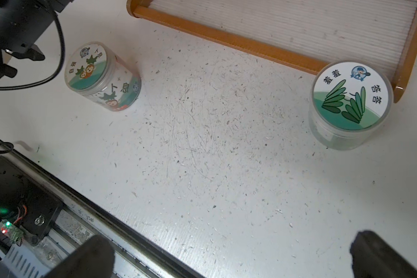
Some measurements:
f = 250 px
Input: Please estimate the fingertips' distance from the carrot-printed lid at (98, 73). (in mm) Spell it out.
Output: three hundred sixty-three millimetres
